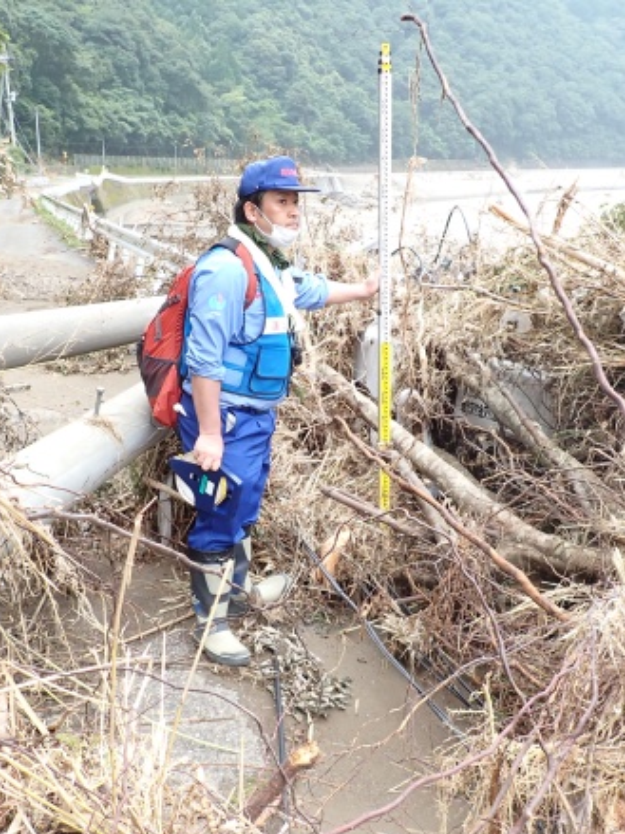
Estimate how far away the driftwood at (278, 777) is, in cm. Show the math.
Endpoints: (316, 743), (246, 817)
True size ≈ 27.3 cm
Size in the image = √((316 − 246)² + (817 − 743)²) = 102 px
Focal length ≈ 830 px
Depth = focal length × true size ÷ size in the image = 830 × 27.3 ÷ 102 = 222.1 cm
